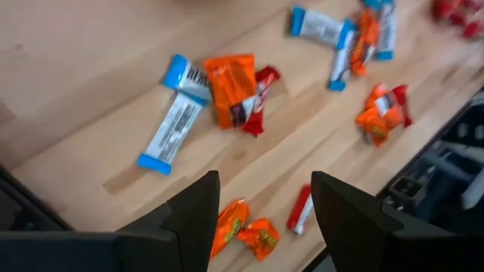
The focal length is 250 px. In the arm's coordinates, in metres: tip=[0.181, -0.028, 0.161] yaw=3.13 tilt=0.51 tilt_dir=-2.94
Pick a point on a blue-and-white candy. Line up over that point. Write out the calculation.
Blue-and-white candy: pixel (173, 130)
Going straight down, the gripper lands at: (176, 122)
Gap right in the picture ≈ -0.004 m
Gap up in the picture ≈ -0.008 m
Picture right, in the arm's axes = (cos(yaw), sin(yaw)) = (cos(3.13), sin(3.13)) = (-1.000, 0.012)
Picture up, in the arm's axes = (-sin(yaw), cos(yaw)) = (-0.012, -1.000)
Move = gap right × picture right + gap up × picture up = -0.004 × (-1.000, 0.012) + (-0.008) × (-0.012, -1.000) = (0.004, 0.008) m
Goal = tip + move = (0.181, -0.028) + (0.004, 0.008) = (0.185, -0.020) m
Distance to move = √(0.004² + 0.008²) = 0.009 m
Already lined up (within 0.02 m)? 0.009 < 0.02, so yes
